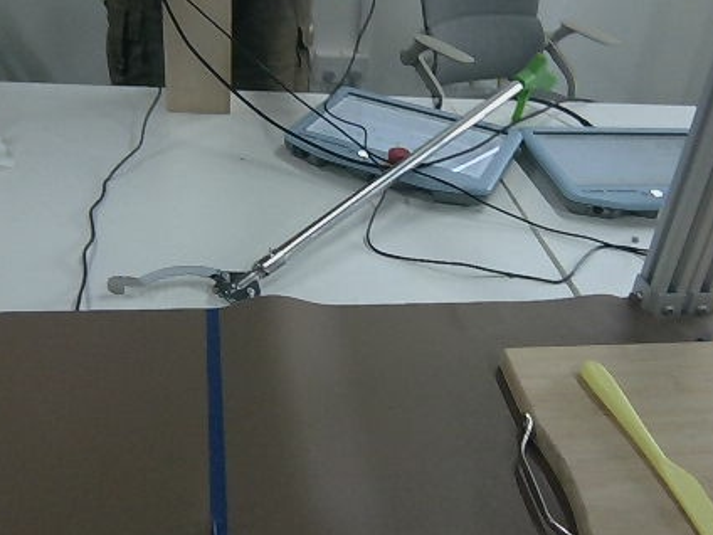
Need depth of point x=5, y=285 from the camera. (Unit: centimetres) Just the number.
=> 79
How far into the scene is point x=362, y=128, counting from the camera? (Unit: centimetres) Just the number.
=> 110
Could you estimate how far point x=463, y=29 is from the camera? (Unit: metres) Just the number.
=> 2.13
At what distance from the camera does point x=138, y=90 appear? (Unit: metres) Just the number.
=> 1.21
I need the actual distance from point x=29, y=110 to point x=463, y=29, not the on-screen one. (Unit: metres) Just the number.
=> 1.35
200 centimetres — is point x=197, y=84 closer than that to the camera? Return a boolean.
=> true
